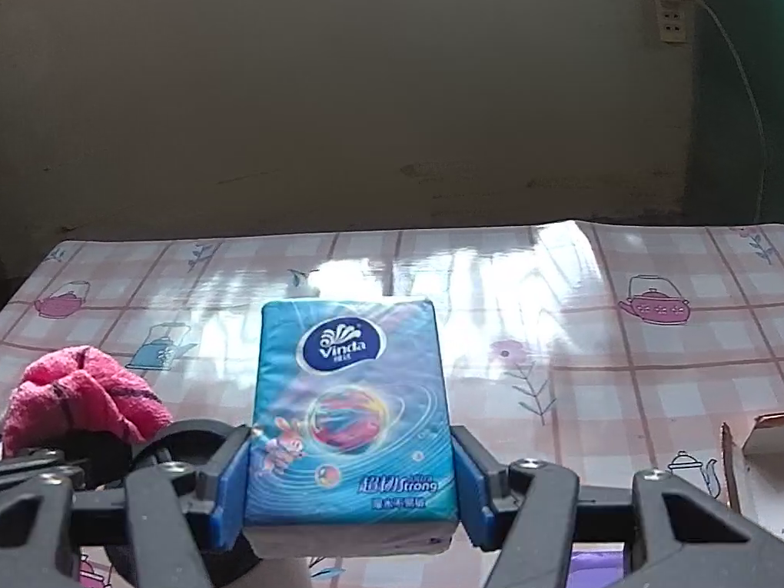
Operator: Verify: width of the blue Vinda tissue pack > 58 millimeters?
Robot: Nope.
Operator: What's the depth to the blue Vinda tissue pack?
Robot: 117 millimeters.
